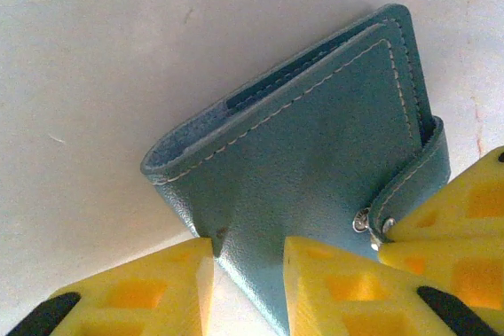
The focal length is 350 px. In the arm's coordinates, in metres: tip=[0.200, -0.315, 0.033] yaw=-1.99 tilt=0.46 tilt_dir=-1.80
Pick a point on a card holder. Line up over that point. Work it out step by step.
Card holder: at (313, 152)
Where the gripper would land: (248, 254)
Gap right in the picture ≈ 0.019 m
Gap up in the picture ≈ 0.027 m
Picture right, in the arm's axes = (cos(yaw), sin(yaw)) = (cos(-1.99), sin(-1.99)) = (-0.407, -0.913)
Picture up, in the arm's axes = (-sin(yaw), cos(yaw)) = (0.913, -0.407)
Move = gap right × picture right + gap up × picture up = 0.019 × (-0.407, -0.913) + 0.027 × (0.913, -0.407) = (0.017, -0.028) m
Target = tip + move = (0.200, -0.315) + (0.017, -0.028) = (0.217, -0.343) m
Length of the move = √(0.017² + (-0.028)²) = 0.033 m
Lined up already (within 0.02 m)? 0.033 ≥ 0.02, so no
